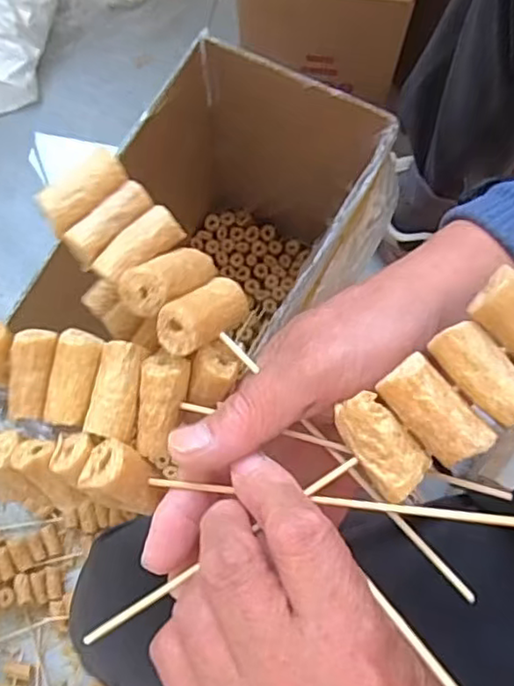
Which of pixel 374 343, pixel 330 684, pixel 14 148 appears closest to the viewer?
pixel 330 684

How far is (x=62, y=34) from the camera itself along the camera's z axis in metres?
0.939

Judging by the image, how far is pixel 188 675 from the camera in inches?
7.71

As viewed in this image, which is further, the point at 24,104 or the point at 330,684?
the point at 24,104

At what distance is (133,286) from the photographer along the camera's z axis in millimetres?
237

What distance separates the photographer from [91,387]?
252 mm

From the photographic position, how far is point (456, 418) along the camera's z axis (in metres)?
0.206

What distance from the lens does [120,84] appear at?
37.47 inches

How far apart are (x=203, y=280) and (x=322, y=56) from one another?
25.15 inches

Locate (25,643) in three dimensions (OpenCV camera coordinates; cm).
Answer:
(-28.0, 36.6, 73.6)

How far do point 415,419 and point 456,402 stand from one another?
1.4 centimetres

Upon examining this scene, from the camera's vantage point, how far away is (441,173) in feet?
2.229

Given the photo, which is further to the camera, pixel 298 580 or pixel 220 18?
pixel 220 18

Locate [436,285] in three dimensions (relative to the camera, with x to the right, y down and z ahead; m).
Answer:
(0.066, -0.020, 0.240)

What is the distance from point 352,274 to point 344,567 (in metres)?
0.465

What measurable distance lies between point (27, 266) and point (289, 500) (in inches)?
29.52

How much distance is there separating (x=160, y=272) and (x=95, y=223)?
0.035 meters

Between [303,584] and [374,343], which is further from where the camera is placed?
[374,343]

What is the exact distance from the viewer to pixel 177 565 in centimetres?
23.6

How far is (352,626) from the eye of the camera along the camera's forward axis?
0.180 metres

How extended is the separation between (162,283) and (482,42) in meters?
0.400

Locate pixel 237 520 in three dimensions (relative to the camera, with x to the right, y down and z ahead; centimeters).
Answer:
(-0.7, 6.2, 21.5)

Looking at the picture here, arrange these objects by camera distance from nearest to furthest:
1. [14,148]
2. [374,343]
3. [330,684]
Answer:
[330,684] < [374,343] < [14,148]
